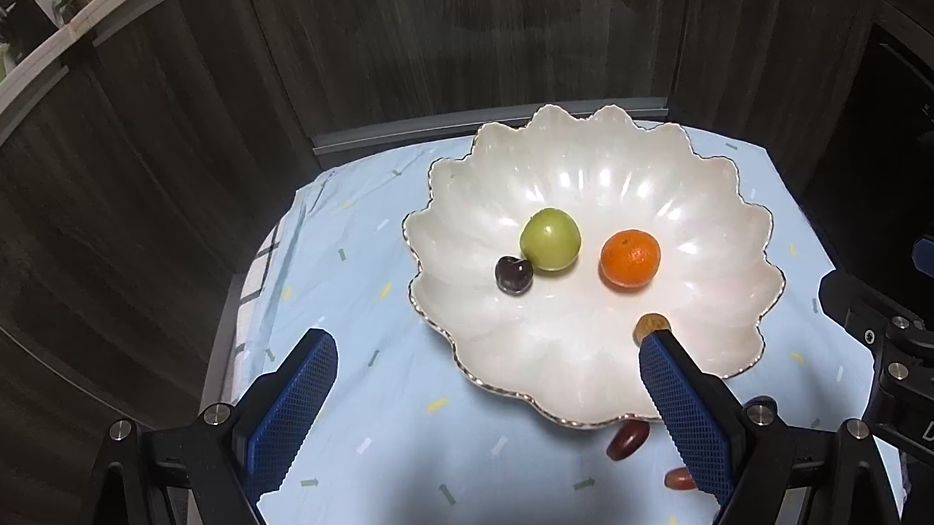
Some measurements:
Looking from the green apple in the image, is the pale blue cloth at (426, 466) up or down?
Down
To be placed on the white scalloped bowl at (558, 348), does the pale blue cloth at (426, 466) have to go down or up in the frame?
Up
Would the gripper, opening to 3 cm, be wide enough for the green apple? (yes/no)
No
